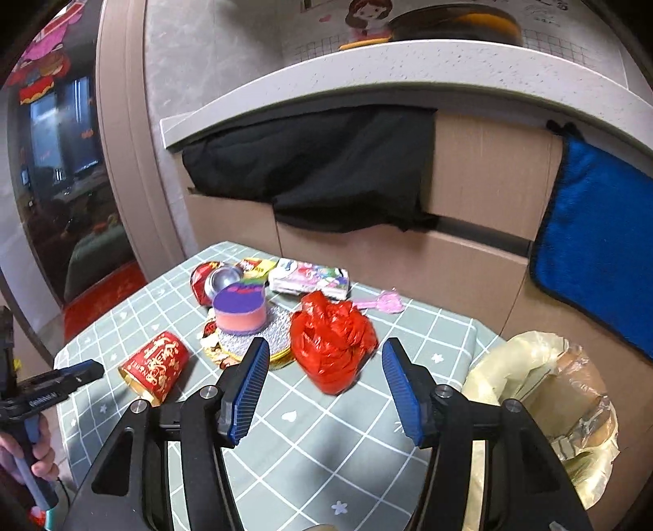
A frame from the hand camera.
<question>What's the distance to the point at (500, 116) from the camera position?</question>
<answer>From the lens, the point at (500, 116) is about 17.0 cm away.</answer>
<question>Does the gap between the lens and the point at (242, 393) exceed 10 cm? Reply YES or NO.</question>
<answer>NO</answer>
<question>In the actual world, the point at (518, 153) is how far from the point at (503, 133)?</question>
<answer>Measured in 3D, the distance from the point at (518, 153) to the point at (503, 133) is 2.7 cm.</answer>
<question>Hey, which is nearer the camera, the point at (311, 85) or the point at (518, 153)?</question>
<answer>Between the point at (311, 85) and the point at (518, 153), the lens is nearest to the point at (518, 153).</answer>
<question>Say how far the point at (275, 343) is from the point at (500, 116).</question>
<answer>distance from the point at (275, 343) to the point at (500, 116) is roughly 35.3 cm</answer>
<question>I'd like to know how much farther the point at (503, 133) is than the point at (170, 413) from where the camera is.</question>
<answer>The extra depth of the point at (503, 133) over the point at (170, 413) is 11.2 cm.</answer>
<question>What is the depth value of the point at (275, 343)?</question>
<answer>The range from the camera to the point at (275, 343) is 27.6 cm.</answer>
